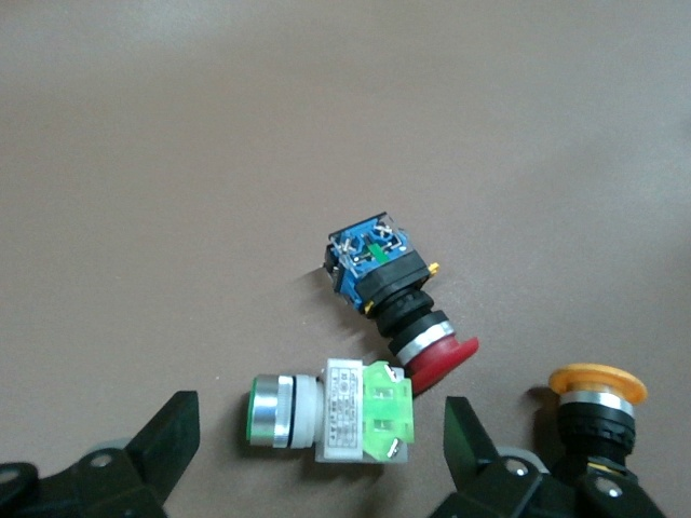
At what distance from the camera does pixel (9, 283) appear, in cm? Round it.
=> Pixel (9, 283) sits about 18 cm away.
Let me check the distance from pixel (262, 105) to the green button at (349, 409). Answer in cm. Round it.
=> Roughly 19 cm in a straight line.
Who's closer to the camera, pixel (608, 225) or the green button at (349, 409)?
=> That would be the green button at (349, 409).
